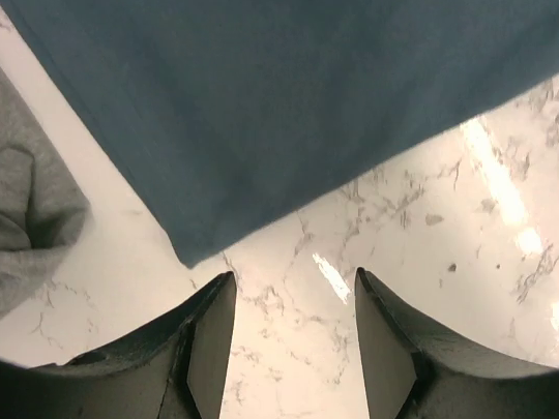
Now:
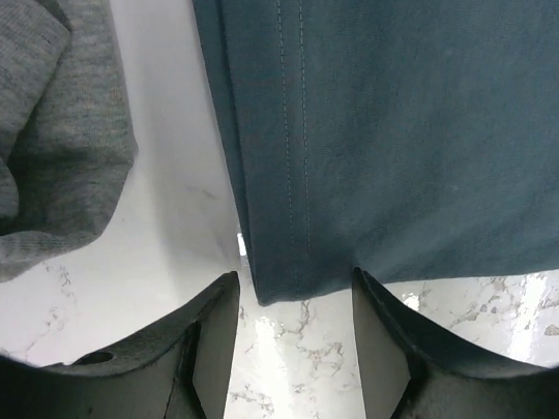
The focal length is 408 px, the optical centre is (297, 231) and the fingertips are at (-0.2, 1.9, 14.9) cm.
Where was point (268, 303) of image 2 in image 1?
[193, 266]
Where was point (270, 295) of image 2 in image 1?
[190, 258]
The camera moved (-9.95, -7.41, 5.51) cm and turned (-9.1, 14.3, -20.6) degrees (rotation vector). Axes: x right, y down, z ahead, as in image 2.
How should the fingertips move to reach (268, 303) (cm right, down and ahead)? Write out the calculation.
Match in image 1: (193, 266)
Lens distortion: small
With the camera's turn undone = (193, 266) rotated by (9.1, -14.3, 20.6) degrees = (81, 140)
Parallax in x = 81 - 268 = -187 px
Pixels from centre = 81 - 297 = -216 px
Depth = (focal length * move right - pixels from centre * move ahead) / parallax = (408 * (-9.95) - (-216) * 5.51) / (-187) = (-4059.6 - (-1190.16)) / (-187) = -2869.44 / (-187) = 15.3 cm
Right of the camera = (x - centre x) * depth / focal length = (268 - 297) * 15.3 / 408 = -1.1 cm
Down from the camera = (y - centre y) * depth / focal length = (303 - 231) * 15.3 / 408 = 2.7 cm
From the fingertips = (right, down, depth) - fingertips = (-1.1, 2.7, 15.3) - (-0.2, 1.9, 14.9) = (-0.9, 0.8, 0.4) cm
Between the fingers? yes
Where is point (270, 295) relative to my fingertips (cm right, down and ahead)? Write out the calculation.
Match in image 1: (190, 258)
Lens distortion: small
With the camera's turn undone = (190, 258) rotated by (9.1, -14.3, 20.6) degrees = (80, 130)
Parallax in x = 80 - 270 = -190 px
Pixels from centre = 80 - 297 = -217 px
Depth = (focal length * move right - pixels from centre * move ahead) / parallax = (408 * (-9.95) - (-217) * 5.51) / (-190) = (-4059.6 - (-1195.67)) / (-190) = -2863.93 / (-190) = 15.1 cm
Right of the camera = (x - centre x) * depth / focal length = (270 - 297) * 15.1 / 408 = -1.0 cm
Down from the camera = (y - centre y) * depth / focal length = (295 - 231) * 15.1 / 408 = 2.4 cm
From the fingertips = (right, down, depth) - fingertips = (-1.0, 2.4, 15.1) - (-0.2, 1.9, 14.9) = (-0.8, 0.5, 0.2) cm
Between the fingers? yes
